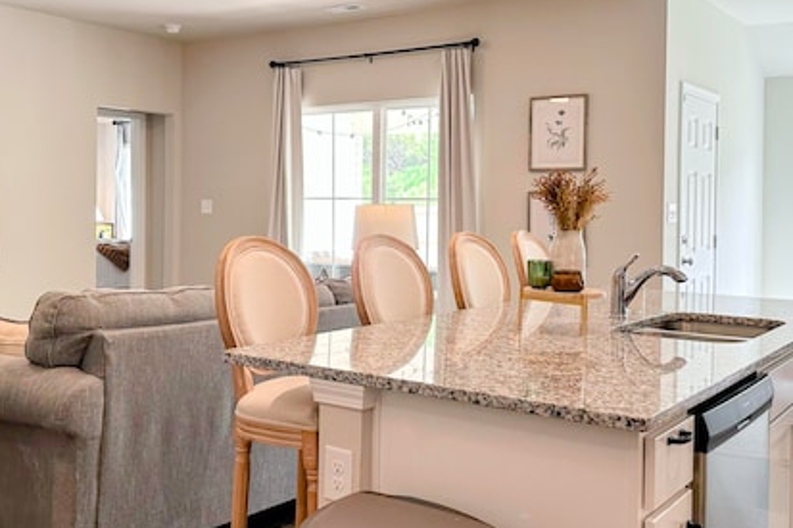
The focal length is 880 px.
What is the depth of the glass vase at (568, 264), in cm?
272.1
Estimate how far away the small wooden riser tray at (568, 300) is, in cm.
268.1
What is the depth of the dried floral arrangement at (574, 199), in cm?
271.5
